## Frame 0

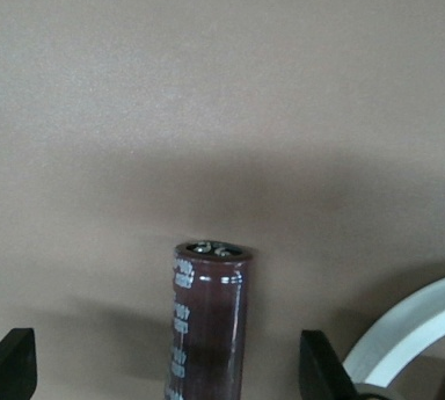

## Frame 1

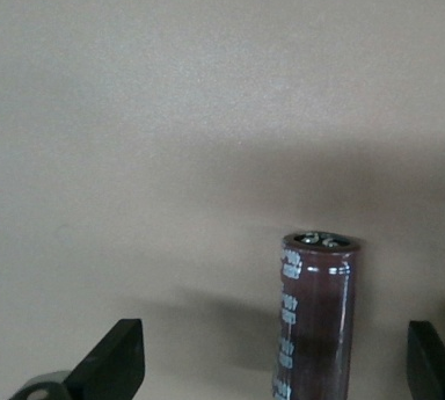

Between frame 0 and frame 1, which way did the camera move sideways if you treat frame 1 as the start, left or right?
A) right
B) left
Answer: A
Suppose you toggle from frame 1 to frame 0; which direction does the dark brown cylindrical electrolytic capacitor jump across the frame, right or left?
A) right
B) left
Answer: B
